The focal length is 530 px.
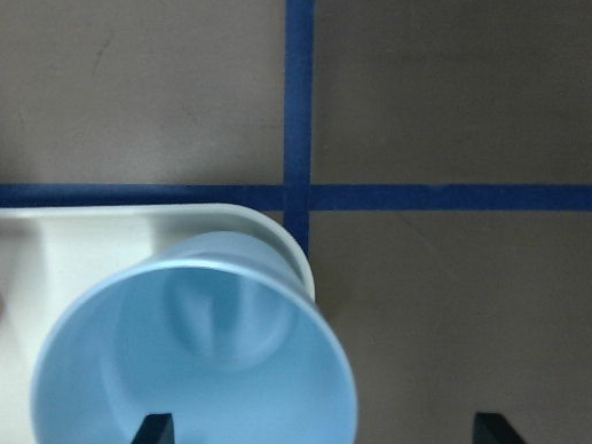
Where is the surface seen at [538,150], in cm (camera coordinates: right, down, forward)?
(9.0, -2.6, 19.9)

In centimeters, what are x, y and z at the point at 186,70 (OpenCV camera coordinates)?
(-3.9, -5.4, 18.9)

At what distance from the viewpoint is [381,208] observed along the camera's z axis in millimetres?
201

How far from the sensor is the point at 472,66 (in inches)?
7.58

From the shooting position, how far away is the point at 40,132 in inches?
7.51

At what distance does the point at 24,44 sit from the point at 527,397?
23.5 centimetres

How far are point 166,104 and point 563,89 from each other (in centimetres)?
14.4

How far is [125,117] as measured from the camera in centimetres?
19.1

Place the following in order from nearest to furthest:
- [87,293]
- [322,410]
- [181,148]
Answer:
[87,293], [322,410], [181,148]

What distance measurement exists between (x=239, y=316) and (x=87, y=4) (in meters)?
0.12

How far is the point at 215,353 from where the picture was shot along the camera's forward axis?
0.678ft

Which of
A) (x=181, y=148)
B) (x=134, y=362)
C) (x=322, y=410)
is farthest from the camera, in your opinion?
(x=181, y=148)

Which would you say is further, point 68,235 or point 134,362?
point 68,235

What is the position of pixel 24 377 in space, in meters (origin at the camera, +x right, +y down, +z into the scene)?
(-0.108, 0.062, 0.207)

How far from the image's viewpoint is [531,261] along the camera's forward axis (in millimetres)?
207

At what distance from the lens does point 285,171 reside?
0.647ft

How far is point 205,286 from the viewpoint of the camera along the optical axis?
20.2cm

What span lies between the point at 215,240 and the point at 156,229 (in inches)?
1.07

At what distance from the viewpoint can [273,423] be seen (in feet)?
0.55

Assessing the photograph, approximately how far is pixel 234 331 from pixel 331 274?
0.145 ft

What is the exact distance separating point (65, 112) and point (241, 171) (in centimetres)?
6.6

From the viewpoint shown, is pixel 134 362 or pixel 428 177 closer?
pixel 134 362

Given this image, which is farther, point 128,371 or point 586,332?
point 586,332
